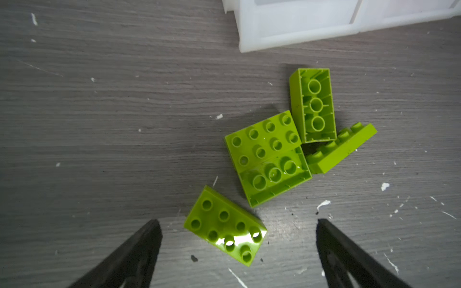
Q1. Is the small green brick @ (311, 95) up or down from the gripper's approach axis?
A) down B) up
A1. B

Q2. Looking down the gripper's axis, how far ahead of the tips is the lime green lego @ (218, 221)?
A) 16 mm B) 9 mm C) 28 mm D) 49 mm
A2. C

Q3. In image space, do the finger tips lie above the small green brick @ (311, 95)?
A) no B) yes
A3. A

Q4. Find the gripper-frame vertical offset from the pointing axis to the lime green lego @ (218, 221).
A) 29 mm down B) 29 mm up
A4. A

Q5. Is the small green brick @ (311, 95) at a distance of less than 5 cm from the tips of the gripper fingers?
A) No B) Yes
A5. A

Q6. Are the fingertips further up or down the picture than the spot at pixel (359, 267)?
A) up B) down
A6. A

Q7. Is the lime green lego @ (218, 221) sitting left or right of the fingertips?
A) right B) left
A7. B

